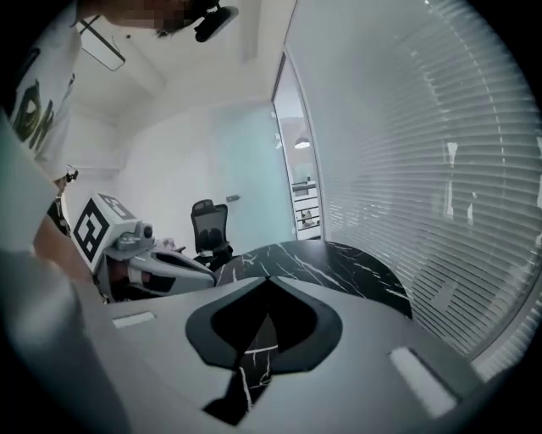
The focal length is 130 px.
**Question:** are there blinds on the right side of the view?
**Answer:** Yes, horizontal blinds cover much of the right side.

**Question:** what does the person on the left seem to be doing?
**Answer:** Handling a gripper device with a marker cube

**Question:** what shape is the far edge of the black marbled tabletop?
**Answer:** It's curved and rounded.

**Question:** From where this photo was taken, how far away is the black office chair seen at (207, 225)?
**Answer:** Roughly 1.42 m.

